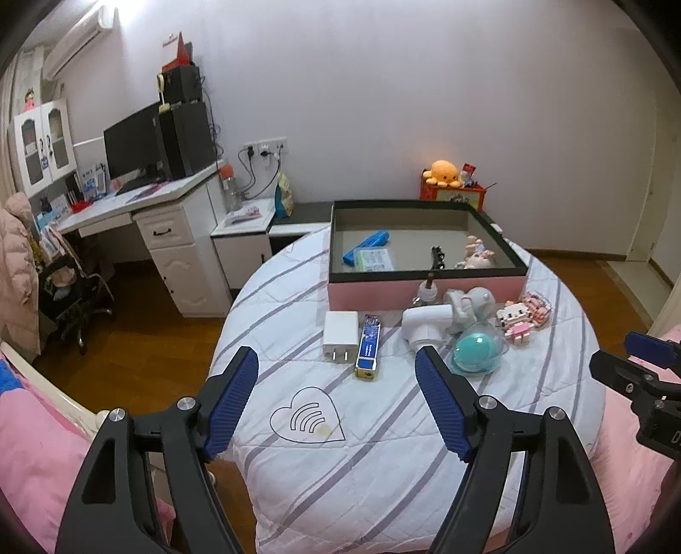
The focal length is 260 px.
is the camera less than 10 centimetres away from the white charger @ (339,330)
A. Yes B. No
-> B
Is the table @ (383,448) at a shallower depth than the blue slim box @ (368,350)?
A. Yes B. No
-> A
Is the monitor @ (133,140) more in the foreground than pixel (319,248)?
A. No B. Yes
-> A
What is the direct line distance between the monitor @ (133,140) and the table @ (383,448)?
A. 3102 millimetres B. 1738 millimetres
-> B
